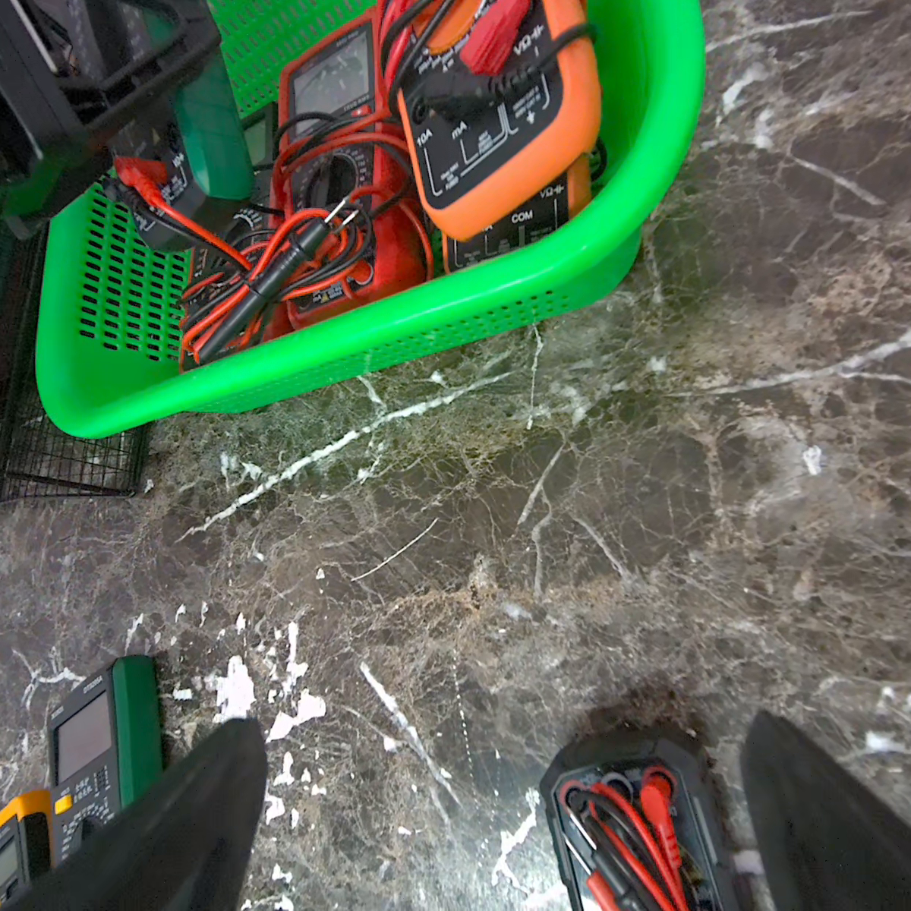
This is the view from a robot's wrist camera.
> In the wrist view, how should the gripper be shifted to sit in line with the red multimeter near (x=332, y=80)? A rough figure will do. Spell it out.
Left one hundred millimetres, up one hundred thirty-eight millimetres.
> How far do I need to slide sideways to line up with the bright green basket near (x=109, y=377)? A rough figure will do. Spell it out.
Left two hundred forty-one millimetres.
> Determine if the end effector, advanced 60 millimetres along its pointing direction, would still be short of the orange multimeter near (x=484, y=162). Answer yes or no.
Yes.
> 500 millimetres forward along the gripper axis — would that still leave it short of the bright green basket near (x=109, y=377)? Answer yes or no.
No.
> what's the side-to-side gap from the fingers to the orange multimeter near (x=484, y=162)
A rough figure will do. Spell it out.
Left eight millimetres.
